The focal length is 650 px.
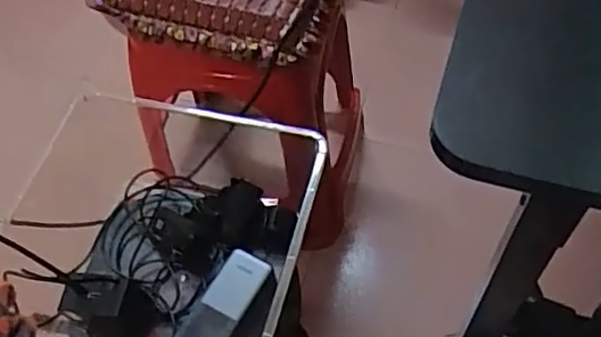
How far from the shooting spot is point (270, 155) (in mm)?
1216

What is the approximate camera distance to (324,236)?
109.9cm

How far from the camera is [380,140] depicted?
1317 mm

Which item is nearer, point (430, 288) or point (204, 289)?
point (204, 289)

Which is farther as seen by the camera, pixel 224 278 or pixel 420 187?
pixel 420 187

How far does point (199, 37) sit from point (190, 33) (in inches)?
0.50

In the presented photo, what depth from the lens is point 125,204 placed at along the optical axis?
0.81m

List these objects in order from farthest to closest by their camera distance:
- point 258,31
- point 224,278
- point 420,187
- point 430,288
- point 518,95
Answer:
point 420,187, point 430,288, point 258,31, point 224,278, point 518,95

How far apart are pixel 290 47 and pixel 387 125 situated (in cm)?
53.6

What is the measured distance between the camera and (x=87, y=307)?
0.67 metres

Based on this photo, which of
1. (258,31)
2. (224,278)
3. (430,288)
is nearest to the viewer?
(224,278)

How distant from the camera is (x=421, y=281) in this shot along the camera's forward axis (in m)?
1.14

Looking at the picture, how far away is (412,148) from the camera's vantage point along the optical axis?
4.270 ft

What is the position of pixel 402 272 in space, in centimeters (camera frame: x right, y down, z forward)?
(18.5, 18.9, 116.5)

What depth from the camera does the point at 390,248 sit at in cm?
120.4

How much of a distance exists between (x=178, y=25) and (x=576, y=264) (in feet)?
1.85

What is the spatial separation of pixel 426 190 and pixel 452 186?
2.03 inches

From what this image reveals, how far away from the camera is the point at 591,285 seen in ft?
1.69

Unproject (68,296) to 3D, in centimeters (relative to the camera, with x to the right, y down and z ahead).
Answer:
(-23.8, 13.2, 66.8)

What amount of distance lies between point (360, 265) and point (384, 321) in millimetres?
120

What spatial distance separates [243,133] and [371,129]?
0.963 feet

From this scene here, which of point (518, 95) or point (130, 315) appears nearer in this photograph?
point (518, 95)

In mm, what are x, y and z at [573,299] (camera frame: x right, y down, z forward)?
(224, 108, 524)
